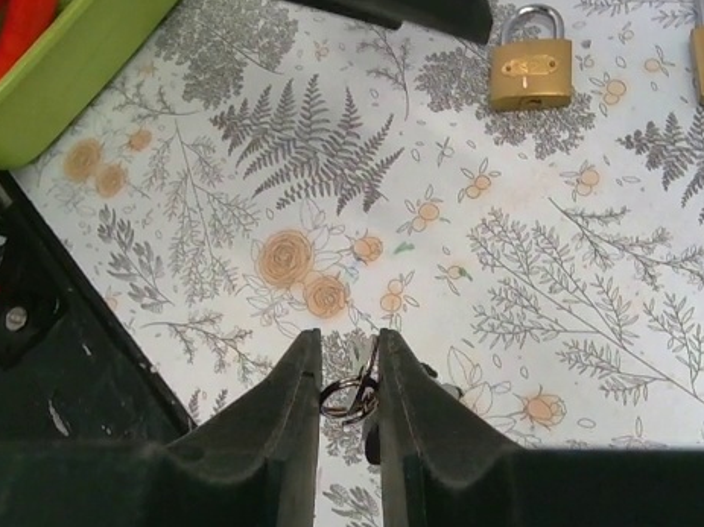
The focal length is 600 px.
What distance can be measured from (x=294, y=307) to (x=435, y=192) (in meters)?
0.114

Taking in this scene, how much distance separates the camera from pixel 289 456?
0.076 meters

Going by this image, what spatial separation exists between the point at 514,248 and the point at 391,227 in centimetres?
7.7

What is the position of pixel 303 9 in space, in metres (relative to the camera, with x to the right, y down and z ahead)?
(-0.037, -0.194, 0.457)

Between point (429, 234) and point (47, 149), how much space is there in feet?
1.132

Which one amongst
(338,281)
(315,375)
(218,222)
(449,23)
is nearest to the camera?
(315,375)

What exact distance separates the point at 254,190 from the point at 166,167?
8.4 cm

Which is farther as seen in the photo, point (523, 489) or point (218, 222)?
point (218, 222)

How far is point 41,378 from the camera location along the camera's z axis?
17.04 inches

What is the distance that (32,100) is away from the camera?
0.451m

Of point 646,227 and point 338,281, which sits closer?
point 646,227

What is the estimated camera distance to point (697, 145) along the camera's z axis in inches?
12.82

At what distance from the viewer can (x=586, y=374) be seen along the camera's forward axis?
1.012ft

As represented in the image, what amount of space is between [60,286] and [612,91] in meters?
0.409

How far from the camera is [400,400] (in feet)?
0.321

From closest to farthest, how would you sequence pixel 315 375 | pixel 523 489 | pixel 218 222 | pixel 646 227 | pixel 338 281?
pixel 523 489, pixel 315 375, pixel 646 227, pixel 338 281, pixel 218 222

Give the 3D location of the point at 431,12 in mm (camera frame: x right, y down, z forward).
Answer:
(30, -94, 224)

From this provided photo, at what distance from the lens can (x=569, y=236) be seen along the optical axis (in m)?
0.334

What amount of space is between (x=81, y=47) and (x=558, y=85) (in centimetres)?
34.6

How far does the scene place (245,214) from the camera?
414 mm

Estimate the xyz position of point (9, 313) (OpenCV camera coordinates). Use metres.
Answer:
(-0.259, 0.038, 0.450)

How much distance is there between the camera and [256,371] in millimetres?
374
